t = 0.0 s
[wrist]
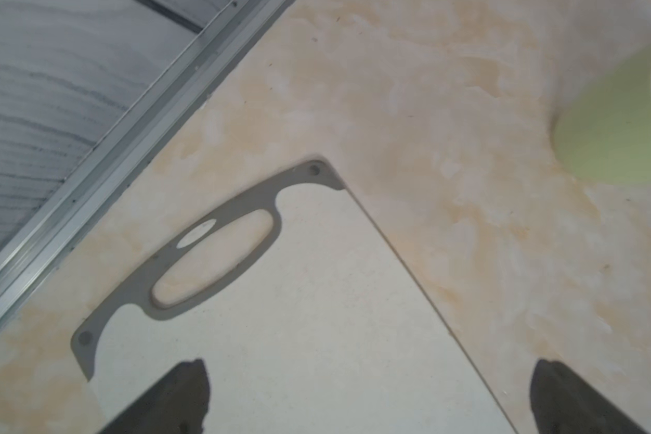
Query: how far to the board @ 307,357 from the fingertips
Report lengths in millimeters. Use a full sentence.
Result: The separation between the fingertips and the board @ 307,357 measures 162 mm.
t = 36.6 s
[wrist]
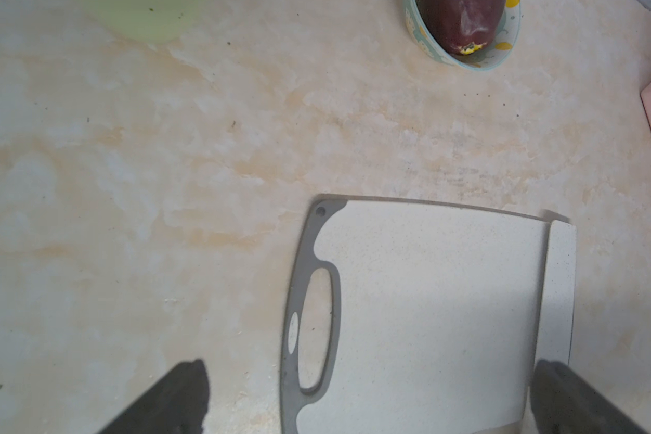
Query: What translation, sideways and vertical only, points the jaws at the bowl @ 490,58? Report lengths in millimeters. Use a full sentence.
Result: Aiming the tool tip at the bowl @ 490,58 without moving forward requires 120 mm right and 29 mm up.
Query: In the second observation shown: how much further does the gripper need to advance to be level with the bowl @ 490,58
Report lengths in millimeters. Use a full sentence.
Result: Measured along the approach axis, the fingertips are short of the bowl @ 490,58 by 256 mm.
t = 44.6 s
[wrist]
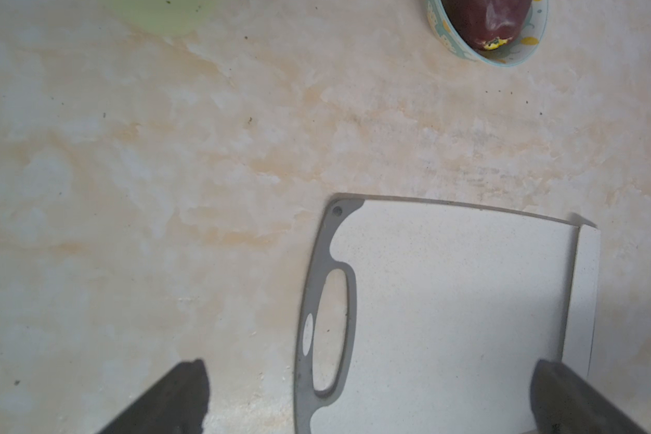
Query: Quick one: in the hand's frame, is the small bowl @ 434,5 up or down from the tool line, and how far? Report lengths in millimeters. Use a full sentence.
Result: In the wrist view, the vertical jog that puts the tool tip in line with the small bowl @ 434,5 is 71 mm up.
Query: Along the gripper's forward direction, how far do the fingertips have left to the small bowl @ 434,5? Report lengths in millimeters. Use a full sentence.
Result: For the fingertips to be even with the small bowl @ 434,5, the arm must advance 224 mm.
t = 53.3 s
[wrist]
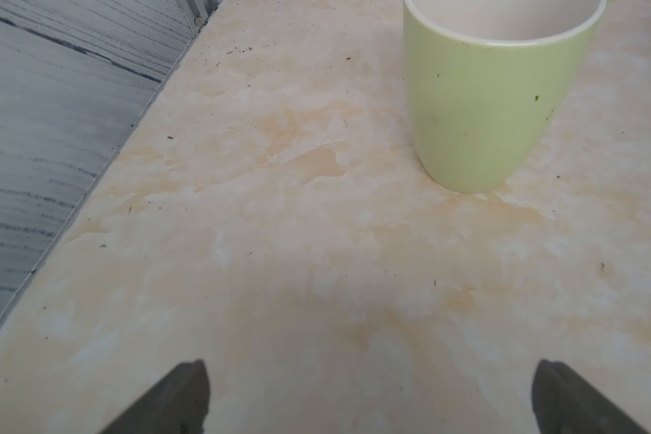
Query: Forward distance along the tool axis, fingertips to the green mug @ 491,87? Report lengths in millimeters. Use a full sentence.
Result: The fingertips would draw level with the green mug @ 491,87 after a forward move of 74 mm.
